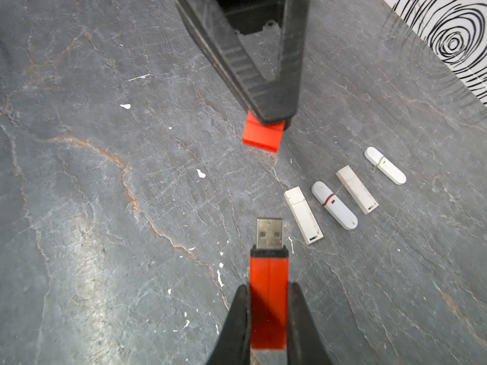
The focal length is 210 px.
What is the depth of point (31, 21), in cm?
27.0
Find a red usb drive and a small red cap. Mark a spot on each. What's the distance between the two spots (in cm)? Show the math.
Red usb drive: pixel (268, 252), depth: about 9.2 cm
Small red cap: pixel (259, 136), depth: about 9.1 cm
Offset across the image: about 4.6 cm
Depth offset = 9.2 - 9.1 = 0.1 cm
Straight-line distance = sqrt(offset across the image^2 + depth offset^2) = sqrt(4.6^2 + 0.1^2) = 4.6 cm
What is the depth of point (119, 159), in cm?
21.8
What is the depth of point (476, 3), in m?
0.405
